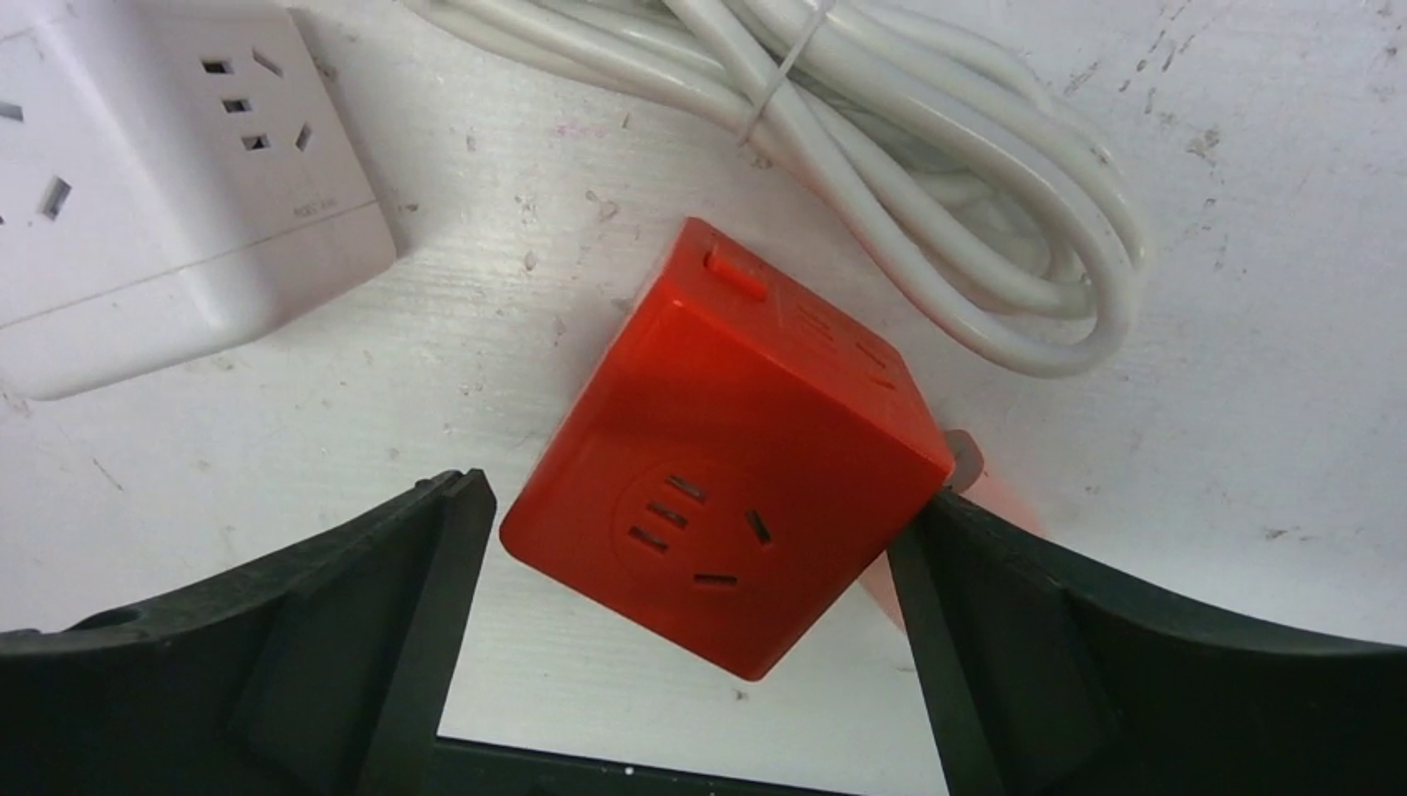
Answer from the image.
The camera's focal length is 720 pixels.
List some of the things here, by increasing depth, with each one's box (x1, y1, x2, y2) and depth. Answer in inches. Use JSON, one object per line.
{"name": "white power strip", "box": [0, 0, 395, 400], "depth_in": 4.3}
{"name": "coiled white cable", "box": [405, 0, 1148, 376], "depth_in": 5.5}

